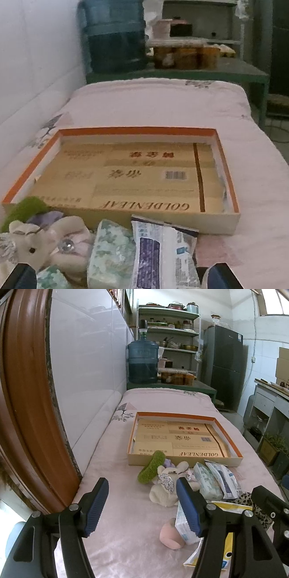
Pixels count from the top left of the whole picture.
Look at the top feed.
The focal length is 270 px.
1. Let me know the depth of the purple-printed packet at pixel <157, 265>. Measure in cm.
about 22.3 cm
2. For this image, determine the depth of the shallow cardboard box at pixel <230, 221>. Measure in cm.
about 28.2 cm
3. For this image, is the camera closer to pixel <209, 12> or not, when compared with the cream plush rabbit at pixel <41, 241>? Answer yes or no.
no
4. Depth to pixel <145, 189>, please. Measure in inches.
about 14.3 in
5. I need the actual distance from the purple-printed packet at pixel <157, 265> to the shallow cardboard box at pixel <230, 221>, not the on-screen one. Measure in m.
about 0.105 m
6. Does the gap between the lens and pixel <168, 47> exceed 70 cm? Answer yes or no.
yes
